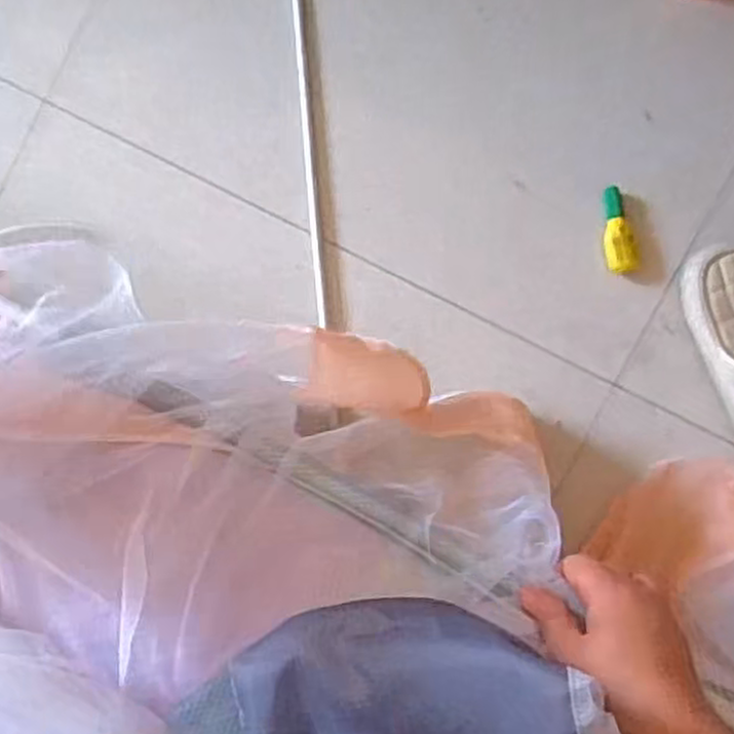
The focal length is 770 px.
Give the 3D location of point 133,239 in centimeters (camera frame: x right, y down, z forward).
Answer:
(-30.4, -16.0, 100.7)

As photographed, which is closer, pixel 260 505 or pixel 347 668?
pixel 347 668

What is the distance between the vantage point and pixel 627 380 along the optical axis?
90.0 centimetres

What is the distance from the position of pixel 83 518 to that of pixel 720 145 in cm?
82.9

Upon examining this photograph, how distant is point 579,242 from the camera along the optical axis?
91.9 centimetres

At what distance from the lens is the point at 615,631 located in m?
0.41

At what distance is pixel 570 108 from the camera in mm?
963

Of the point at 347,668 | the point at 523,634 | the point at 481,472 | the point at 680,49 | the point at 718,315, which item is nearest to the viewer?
the point at 347,668

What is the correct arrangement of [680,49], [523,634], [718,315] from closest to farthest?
[523,634], [718,315], [680,49]

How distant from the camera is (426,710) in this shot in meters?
0.38

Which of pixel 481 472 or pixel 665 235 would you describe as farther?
pixel 665 235

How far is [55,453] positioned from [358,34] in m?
0.75

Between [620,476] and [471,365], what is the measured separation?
212 millimetres

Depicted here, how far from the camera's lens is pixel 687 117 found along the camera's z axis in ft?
3.12

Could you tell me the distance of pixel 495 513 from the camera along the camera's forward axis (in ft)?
1.74

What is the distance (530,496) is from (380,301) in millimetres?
429

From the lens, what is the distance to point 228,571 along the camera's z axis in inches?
17.39

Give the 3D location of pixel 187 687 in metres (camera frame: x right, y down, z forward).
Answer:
(-0.109, 0.194, 0.438)

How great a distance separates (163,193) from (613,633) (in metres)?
0.80

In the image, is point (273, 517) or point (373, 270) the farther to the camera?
point (373, 270)

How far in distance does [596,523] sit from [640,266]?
29.4 centimetres

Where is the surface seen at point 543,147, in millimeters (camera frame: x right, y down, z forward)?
(208, -255, 965)

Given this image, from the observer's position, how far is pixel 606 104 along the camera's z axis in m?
0.96
